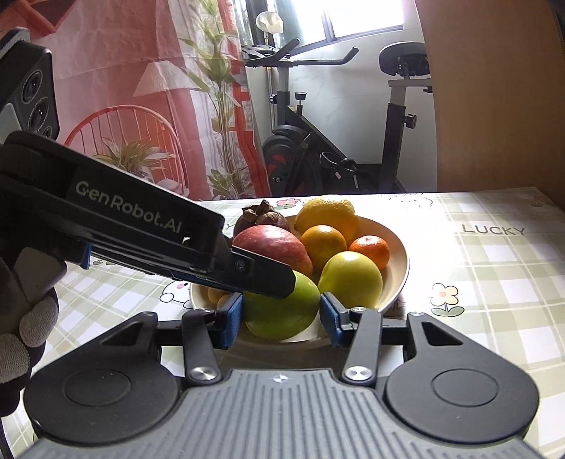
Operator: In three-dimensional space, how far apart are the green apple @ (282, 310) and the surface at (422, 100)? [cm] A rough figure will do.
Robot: ~122 cm
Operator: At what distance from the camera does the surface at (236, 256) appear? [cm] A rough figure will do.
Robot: ~10 cm
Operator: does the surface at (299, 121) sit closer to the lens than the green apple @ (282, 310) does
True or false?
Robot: false
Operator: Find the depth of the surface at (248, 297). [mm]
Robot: ~129 mm
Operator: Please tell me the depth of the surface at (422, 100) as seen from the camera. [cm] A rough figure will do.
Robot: ~95 cm
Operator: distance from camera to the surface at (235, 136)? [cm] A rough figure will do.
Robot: ~110 cm
